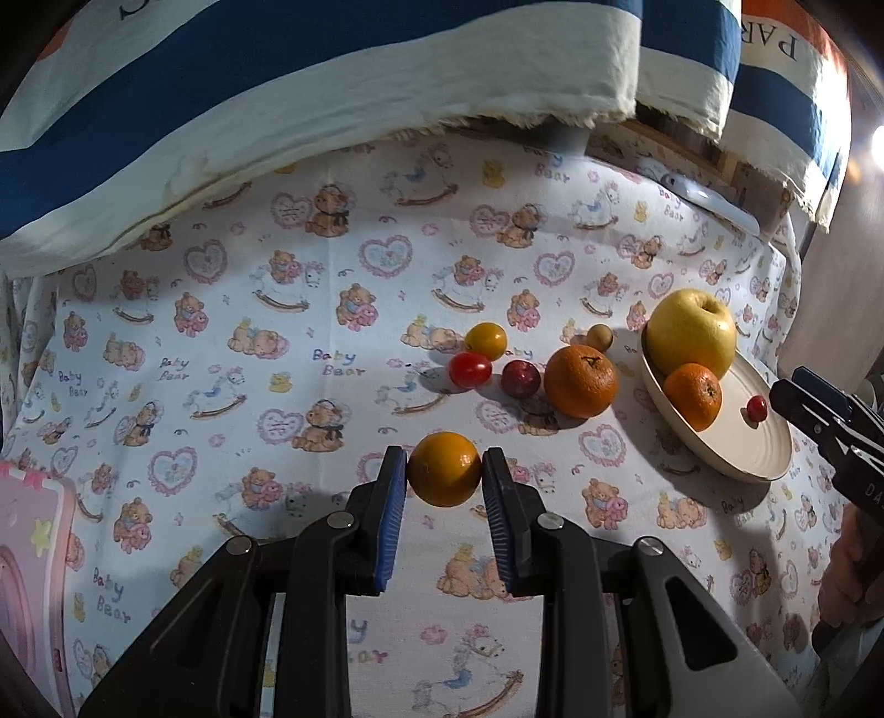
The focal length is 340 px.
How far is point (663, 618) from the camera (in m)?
0.039
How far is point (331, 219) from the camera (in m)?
0.195
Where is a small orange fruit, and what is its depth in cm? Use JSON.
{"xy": [692, 387], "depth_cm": 18.3}
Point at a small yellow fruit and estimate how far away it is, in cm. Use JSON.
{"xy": [443, 472], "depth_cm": 10.9}
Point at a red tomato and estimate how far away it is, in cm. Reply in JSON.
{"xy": [468, 370], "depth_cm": 21.1}
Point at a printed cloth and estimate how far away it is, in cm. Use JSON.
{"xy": [219, 375], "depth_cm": 19.9}
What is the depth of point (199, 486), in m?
0.141
